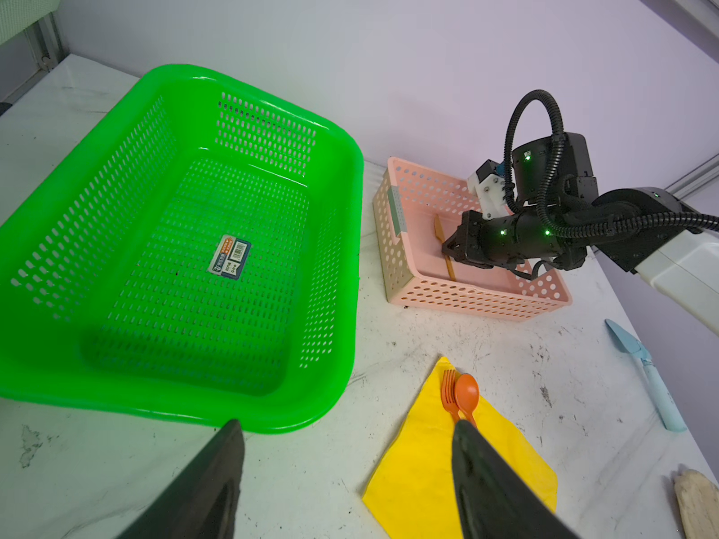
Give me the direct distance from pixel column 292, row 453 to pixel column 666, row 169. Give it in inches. 35.1 inches
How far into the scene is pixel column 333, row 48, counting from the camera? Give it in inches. 18.3 inches
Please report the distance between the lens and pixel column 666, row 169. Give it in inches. 26.2 inches
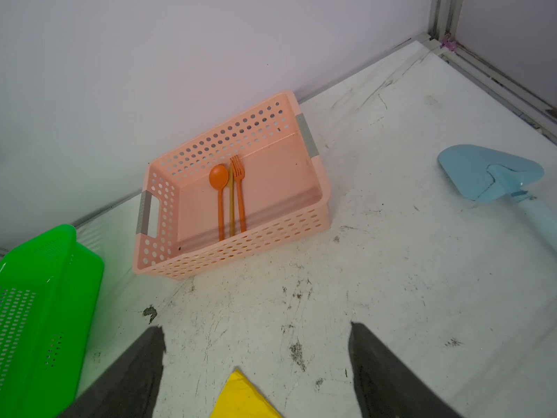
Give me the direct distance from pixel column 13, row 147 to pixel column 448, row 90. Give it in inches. 30.1 inches
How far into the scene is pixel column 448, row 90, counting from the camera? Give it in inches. 14.6 inches
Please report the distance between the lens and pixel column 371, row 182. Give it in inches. 13.8 inches
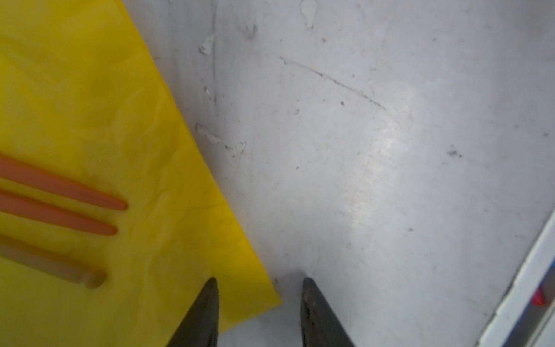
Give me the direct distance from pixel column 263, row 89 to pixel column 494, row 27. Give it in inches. 3.3 inches
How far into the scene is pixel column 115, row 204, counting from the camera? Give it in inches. 3.8 inches
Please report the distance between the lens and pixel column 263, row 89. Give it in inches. 3.5 inches
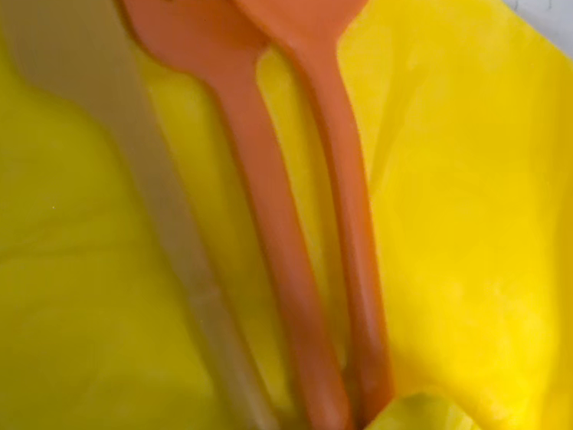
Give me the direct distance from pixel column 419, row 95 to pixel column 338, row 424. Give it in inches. 2.5 inches
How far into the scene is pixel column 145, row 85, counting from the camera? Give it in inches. 3.4 inches
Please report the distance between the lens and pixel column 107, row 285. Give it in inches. 3.5 inches
